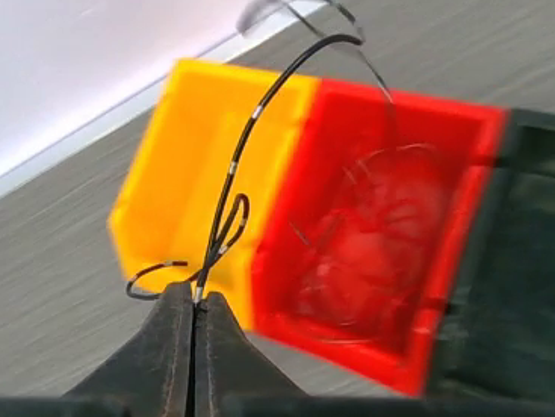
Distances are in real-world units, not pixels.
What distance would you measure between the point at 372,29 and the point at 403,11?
27 millimetres

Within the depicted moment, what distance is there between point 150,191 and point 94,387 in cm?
39.5

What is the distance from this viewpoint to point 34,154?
23.55 inches

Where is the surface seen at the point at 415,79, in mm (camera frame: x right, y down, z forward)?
(105, -100, 477)

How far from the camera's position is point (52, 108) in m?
0.562

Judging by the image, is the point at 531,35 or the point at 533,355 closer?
the point at 533,355

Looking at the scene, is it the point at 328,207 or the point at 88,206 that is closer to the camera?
the point at 328,207

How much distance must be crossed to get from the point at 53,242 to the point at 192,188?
156mm

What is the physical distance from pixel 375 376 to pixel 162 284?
0.180 meters

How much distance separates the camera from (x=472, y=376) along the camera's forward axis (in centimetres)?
37.4

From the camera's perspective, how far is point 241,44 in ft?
1.802

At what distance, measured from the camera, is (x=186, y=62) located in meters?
0.460

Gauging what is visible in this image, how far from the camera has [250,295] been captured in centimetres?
40.6

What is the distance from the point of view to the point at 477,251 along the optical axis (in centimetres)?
35.4

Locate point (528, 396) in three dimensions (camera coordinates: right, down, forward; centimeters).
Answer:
(14.8, 11.2, 36.5)

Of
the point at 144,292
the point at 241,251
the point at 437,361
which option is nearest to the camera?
the point at 437,361

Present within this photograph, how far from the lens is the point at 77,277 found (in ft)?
1.736

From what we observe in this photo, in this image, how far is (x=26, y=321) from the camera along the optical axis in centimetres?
53.4

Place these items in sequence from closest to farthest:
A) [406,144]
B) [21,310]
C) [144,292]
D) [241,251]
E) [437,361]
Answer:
[437,361]
[241,251]
[406,144]
[144,292]
[21,310]

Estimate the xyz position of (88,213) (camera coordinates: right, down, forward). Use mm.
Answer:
(-180, 5, 547)

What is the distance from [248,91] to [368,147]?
99 mm

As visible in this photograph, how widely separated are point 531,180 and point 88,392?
1.301ft

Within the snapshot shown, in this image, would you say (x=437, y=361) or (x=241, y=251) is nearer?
(x=437, y=361)
